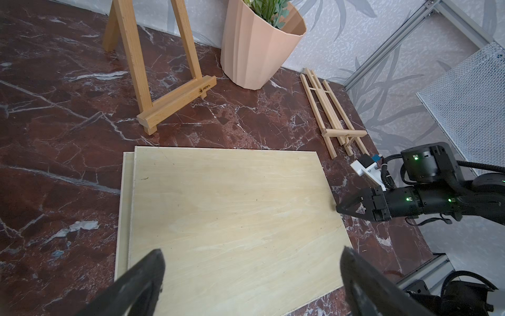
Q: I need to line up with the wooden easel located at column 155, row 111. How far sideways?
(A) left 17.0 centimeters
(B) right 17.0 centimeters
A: A
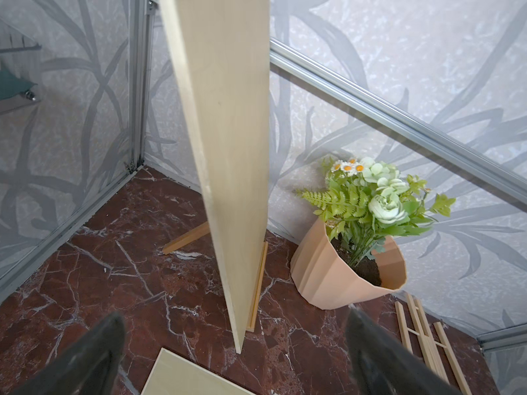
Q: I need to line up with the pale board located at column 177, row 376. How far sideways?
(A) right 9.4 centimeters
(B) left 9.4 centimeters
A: B
